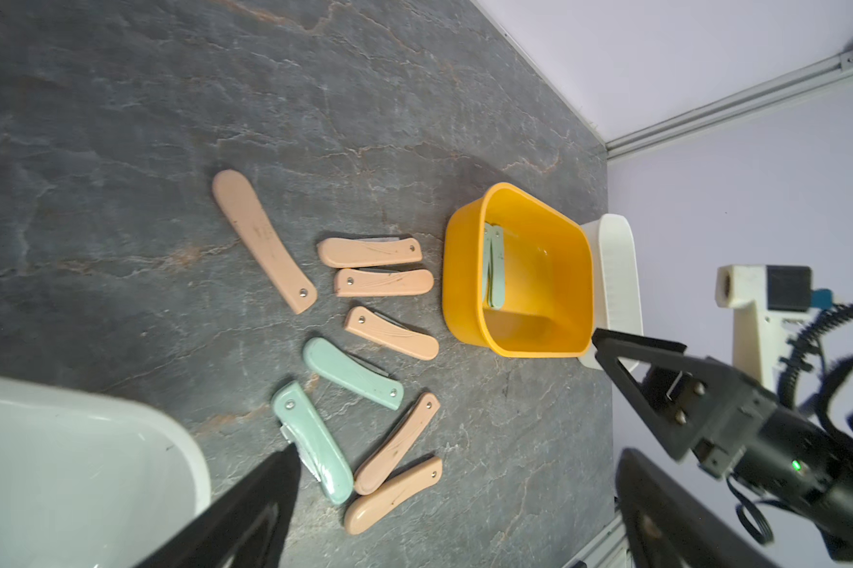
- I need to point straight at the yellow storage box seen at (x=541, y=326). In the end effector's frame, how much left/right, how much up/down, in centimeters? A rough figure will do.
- 13 cm right, 17 cm down
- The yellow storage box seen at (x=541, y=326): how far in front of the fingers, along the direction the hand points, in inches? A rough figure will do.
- 13 in
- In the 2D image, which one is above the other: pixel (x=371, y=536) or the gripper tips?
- the gripper tips
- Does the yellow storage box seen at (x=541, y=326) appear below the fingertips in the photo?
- no
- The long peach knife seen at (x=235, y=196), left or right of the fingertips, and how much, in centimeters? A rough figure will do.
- 14 cm left
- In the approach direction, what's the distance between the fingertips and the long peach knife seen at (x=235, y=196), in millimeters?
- 153 mm
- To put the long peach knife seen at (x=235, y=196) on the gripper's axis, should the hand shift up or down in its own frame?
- up
